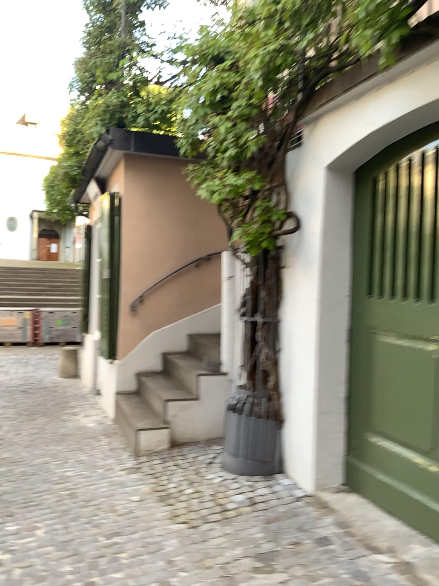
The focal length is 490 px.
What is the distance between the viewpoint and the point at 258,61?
2.85 metres

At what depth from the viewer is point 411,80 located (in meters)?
2.18

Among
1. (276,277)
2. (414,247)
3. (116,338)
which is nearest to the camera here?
(414,247)

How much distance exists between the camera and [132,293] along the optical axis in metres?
4.88

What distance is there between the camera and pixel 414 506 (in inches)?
90.9

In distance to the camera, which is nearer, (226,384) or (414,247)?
(414,247)

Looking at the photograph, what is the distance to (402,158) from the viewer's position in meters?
2.47

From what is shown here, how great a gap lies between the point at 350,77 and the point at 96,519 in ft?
8.71

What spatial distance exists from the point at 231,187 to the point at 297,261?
2.13 feet

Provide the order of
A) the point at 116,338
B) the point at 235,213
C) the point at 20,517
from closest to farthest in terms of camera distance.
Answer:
the point at 20,517 → the point at 235,213 → the point at 116,338

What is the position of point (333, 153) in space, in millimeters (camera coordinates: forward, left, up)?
(2674, -630, 728)

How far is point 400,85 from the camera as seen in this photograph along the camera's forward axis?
224cm

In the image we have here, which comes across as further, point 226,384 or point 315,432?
point 226,384

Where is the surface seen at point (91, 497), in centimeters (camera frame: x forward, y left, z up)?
(289, 75, -124)

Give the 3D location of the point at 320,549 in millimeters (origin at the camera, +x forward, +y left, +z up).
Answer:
(2176, -452, -1169)

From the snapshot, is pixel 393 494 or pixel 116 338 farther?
pixel 116 338

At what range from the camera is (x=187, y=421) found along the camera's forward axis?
3793mm

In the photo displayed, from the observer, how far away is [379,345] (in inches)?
104

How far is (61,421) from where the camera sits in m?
4.63

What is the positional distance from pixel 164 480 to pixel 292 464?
2.63 ft

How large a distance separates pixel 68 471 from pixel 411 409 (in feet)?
7.48

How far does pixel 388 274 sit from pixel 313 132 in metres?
1.01

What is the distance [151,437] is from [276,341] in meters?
1.21
